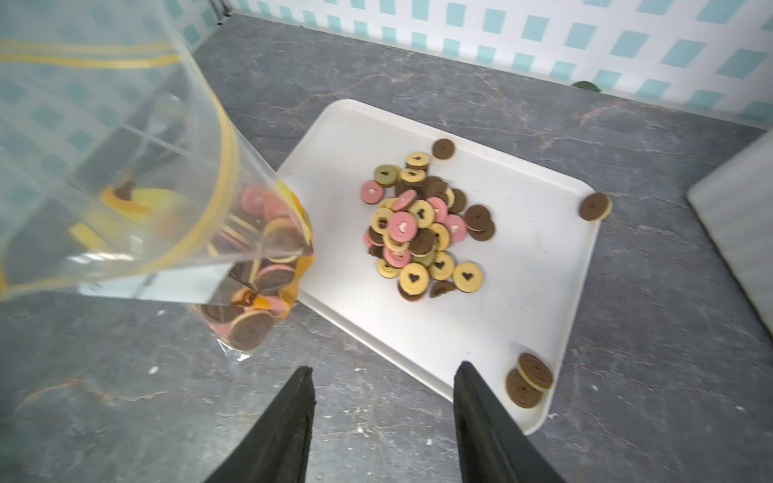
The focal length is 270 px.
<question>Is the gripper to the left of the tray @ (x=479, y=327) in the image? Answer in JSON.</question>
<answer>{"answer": true}</answer>
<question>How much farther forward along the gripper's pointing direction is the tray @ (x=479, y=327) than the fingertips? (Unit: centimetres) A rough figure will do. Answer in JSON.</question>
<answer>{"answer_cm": 15}</answer>
